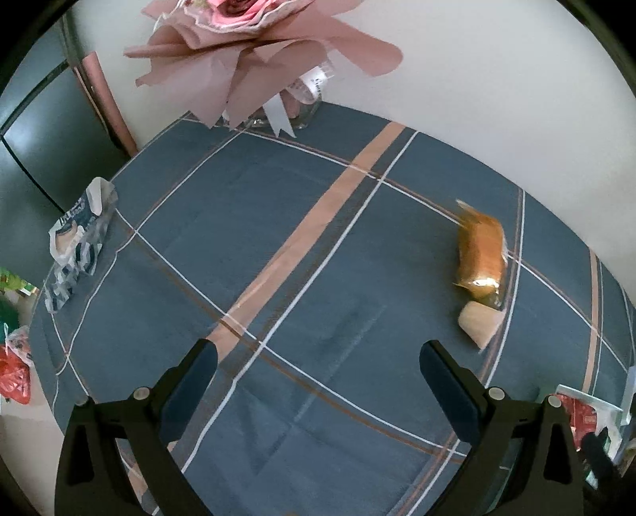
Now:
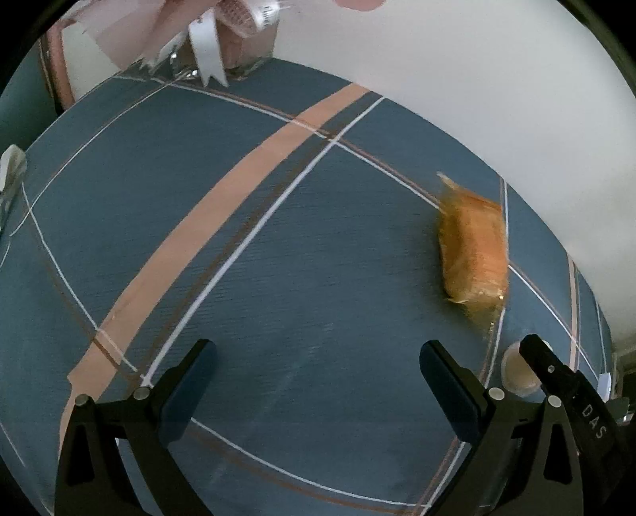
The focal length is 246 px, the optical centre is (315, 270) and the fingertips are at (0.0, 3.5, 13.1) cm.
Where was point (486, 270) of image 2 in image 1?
[485, 267]
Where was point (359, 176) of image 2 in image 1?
[400, 206]
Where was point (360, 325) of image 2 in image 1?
[403, 305]
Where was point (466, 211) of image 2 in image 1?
[474, 225]
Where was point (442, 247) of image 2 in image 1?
[460, 251]
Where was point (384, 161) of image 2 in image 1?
[418, 192]
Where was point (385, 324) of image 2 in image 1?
[420, 305]
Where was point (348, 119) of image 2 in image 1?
[390, 159]
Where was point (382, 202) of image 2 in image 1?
[417, 223]
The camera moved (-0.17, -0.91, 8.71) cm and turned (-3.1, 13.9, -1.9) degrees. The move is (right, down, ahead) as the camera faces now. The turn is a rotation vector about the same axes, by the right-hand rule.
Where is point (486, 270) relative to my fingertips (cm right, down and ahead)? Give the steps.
Match in image 1: (485, 267)
Lens distortion: too large to triangulate
Depth: about 12.6 cm
Right of the camera: about 10.6 cm
Down from the camera: about 0.0 cm
From the fingertips = (right, down, depth) - fingertips = (10.6, 0.0, 12.6) - (0.0, 3.5, 13.1) = (10.6, -3.5, -0.5) cm
Between the fingers? no
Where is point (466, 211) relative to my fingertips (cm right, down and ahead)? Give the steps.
Match in image 1: (474, 225)
Lens distortion: too large to triangulate
Depth: about 14.5 cm
Right of the camera: about 10.6 cm
Down from the camera: about -4.1 cm
From the fingertips = (right, down, depth) - fingertips = (10.6, -4.1, 14.5) - (0.0, 3.5, 13.1) = (10.6, -7.6, 1.4) cm
Between the fingers? no
